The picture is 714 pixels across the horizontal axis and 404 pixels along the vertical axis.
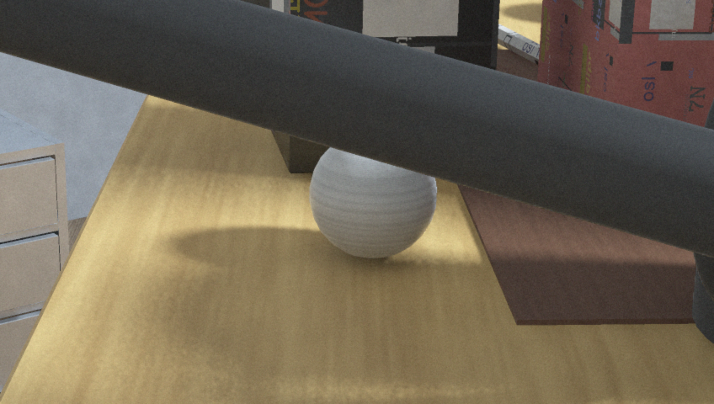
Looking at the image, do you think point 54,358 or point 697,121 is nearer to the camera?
point 54,358

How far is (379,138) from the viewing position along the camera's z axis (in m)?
0.27

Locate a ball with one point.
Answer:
[370, 204]

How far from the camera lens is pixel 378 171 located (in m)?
0.44

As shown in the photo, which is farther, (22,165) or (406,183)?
(22,165)

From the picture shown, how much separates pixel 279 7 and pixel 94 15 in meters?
0.28

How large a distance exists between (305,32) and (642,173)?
66 mm

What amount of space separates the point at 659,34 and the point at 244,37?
0.851 ft

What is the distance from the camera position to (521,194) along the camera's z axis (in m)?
0.27

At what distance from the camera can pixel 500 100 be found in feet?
0.86

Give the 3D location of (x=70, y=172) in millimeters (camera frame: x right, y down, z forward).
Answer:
(-607, -62, 3146)

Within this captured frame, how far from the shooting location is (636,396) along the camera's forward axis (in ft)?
1.24

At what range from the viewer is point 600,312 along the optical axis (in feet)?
1.40

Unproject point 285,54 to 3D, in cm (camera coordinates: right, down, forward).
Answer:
(-1.3, -2.7, 26.8)

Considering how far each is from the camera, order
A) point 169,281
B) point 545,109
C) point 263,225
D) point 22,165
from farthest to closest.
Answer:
point 22,165
point 263,225
point 169,281
point 545,109

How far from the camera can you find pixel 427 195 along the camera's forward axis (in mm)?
452

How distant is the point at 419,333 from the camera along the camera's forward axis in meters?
0.41
